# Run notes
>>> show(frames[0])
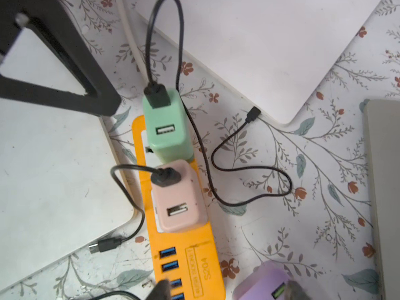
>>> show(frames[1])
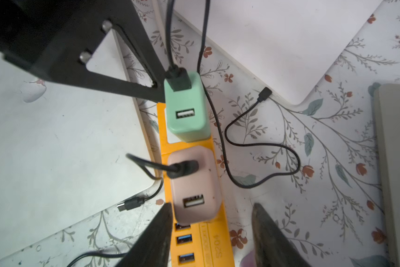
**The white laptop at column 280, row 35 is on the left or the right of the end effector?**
right

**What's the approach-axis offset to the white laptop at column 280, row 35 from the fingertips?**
148 mm

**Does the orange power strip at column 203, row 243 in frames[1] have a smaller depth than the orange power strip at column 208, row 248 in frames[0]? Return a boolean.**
true

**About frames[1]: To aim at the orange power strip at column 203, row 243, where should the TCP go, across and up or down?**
left: 8 mm, then down: 48 mm

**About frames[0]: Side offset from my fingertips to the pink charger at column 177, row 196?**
left: 31 mm

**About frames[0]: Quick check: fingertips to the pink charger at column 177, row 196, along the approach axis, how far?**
53 mm

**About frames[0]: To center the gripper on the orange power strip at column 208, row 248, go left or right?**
left

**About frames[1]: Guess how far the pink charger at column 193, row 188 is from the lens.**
90 mm

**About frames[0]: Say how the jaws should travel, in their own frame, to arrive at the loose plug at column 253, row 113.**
right: 25 mm, then up: 32 mm, then forward: 167 mm

